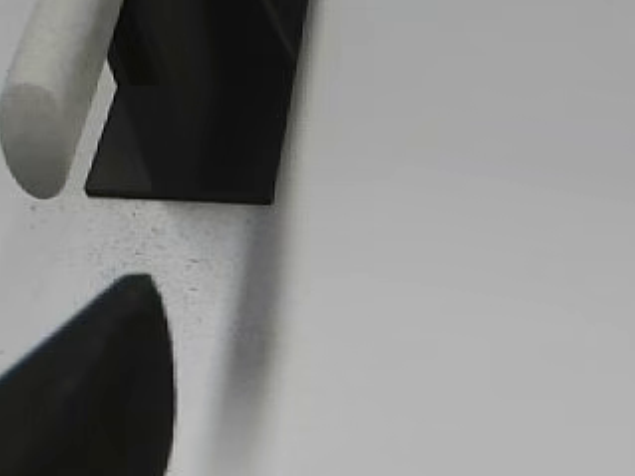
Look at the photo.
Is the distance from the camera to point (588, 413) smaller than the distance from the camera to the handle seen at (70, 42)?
No
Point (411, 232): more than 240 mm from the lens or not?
Yes
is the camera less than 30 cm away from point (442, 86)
No
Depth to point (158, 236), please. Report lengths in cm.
42 cm
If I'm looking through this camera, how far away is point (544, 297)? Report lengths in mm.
385 mm
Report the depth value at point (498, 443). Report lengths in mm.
357 mm
